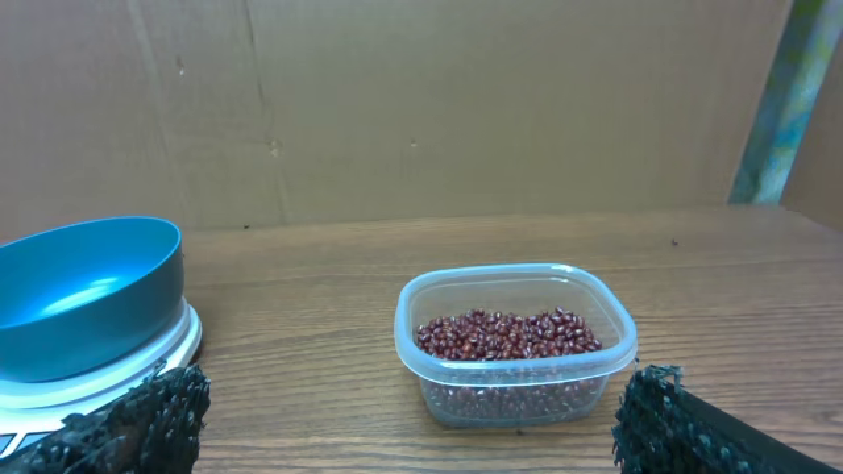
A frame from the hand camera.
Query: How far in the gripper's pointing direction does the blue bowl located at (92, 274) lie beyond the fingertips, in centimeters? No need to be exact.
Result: 27 cm
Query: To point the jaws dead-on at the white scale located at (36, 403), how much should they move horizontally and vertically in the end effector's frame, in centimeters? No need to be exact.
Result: left 26 cm, down 16 cm
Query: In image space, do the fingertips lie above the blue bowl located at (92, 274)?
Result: no
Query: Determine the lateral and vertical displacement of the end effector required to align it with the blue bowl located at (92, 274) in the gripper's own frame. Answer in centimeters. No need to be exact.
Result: left 31 cm, down 13 cm
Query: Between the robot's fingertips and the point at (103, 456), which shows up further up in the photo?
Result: the robot's fingertips
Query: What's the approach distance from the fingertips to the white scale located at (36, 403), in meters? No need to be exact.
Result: 0.14 m
